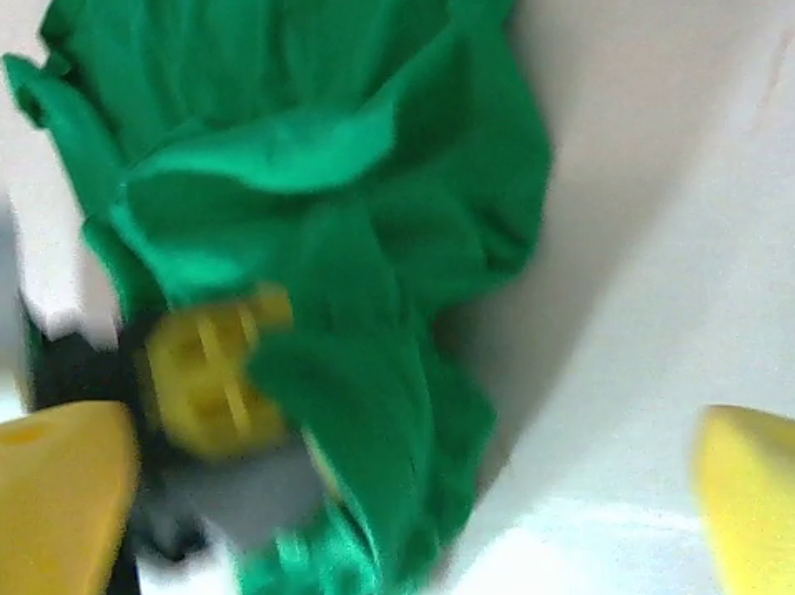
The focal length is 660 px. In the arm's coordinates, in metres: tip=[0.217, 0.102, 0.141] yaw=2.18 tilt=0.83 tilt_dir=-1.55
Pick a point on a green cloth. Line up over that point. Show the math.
Green cloth: at (278, 93)
Where the gripper would land: (716, 301)
Offset right in the image ≈ -0.196 m
Offset up in the image ≈ 0.075 m
Image right, in the arm's axes = (cos(yaw), sin(yaw)) = (cos(2.18), sin(2.18)) = (-0.572, 0.820)
Image up, in the arm's axes = (-sin(yaw), cos(yaw)) = (-0.820, -0.572)
Move = offset right * image right + offset up * image up = -0.196 * (-0.572, 0.820) + 0.075 * (-0.820, -0.572) = (0.051, -0.204) m
Goal = tip + move = (0.217, 0.102) + (0.051, -0.204) = (0.268, -0.102) m
Length of the move = sqrt(0.051^2 + (-0.204)^2) = 0.210 m
Lined up to begin with (within 0.02 m)? 0.210 >= 0.02, so no
